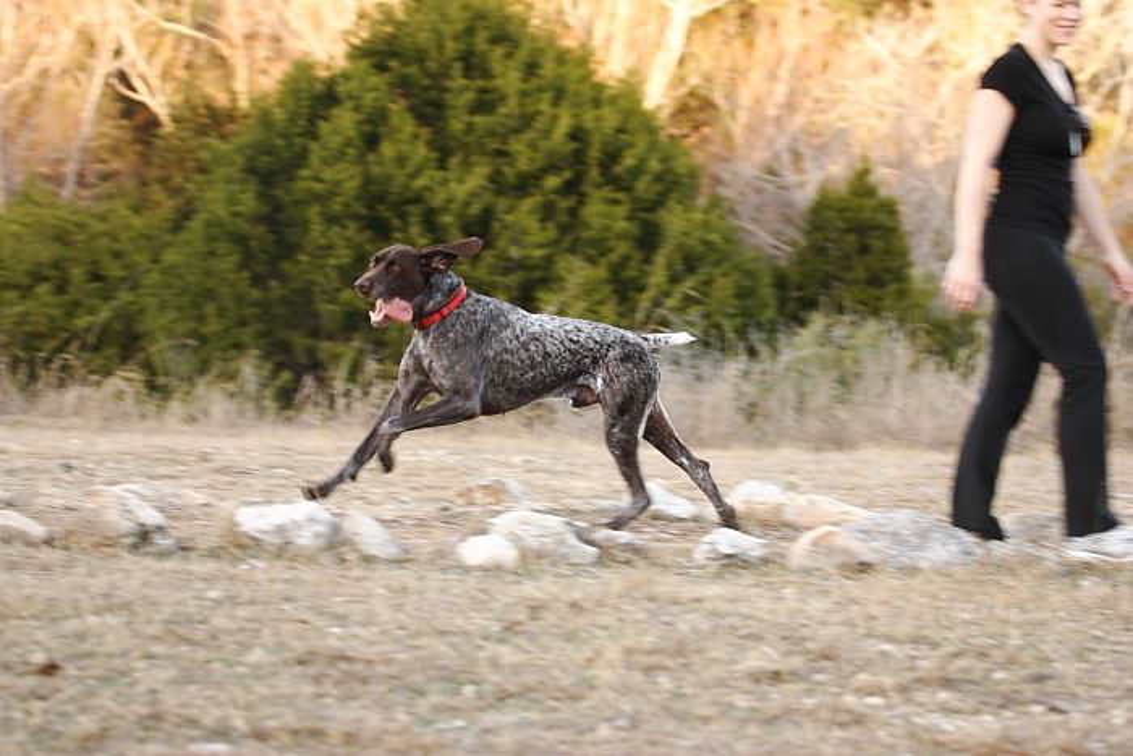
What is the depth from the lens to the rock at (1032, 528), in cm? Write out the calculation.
Opposite edges: (1003, 526), (1063, 526)
Actual size parallel to the image plane ≈ 25.6 cm
Size in pixels = 1063 - 1003 = 60 px
Focal length ≈ 3360 px
Depth = focal length × actual size / size in pixels = 3360 × 25.6 / 60 = 1433.6 cm
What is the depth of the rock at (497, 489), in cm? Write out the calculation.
Opposite edges: (457, 494), (527, 494)
Actual size parallel to the image plane ≈ 32.9 cm
Size in pixels = 527 - 457 = 70 px
Depth = focal length × actual size / size in pixels = 3360 × 32.9 / 70 = 1579.2 cm
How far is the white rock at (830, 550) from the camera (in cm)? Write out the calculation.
Opposite edges: (787, 558), (872, 557)
Actual size parallel to the image plane ≈ 32.4 cm
Size in pixels = √((872 - 787)² + (558 - 557)²) = 85 px
Depth = focal length × actual size / size in pixels = 3360 × 32.4 / 85 = 1280.8 cm
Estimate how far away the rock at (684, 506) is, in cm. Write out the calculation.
Opposite edges: (646, 486), (716, 518)
Actual size parallel to the image plane ≈ 35.9 cm
Size in pixels = √((716 - 646)² + (518 - 486)²) = 77 px
Depth = focal length × actual size / size in pixels = 3360 × 35.9 / 77 = 1566.5 cm
